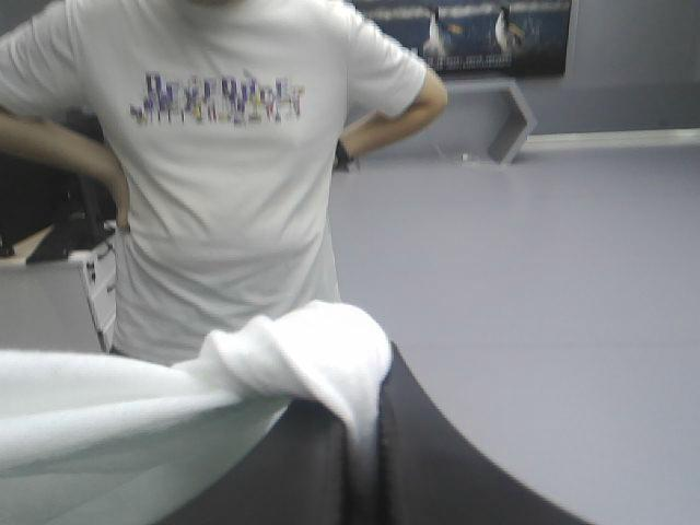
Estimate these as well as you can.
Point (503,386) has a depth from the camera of 188 cm.
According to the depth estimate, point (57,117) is 89 cm from the camera.
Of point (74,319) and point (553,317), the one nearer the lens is point (74,319).
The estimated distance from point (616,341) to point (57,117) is 201 cm.
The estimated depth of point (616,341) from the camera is 209 cm.
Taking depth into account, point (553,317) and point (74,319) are 186 cm apart.
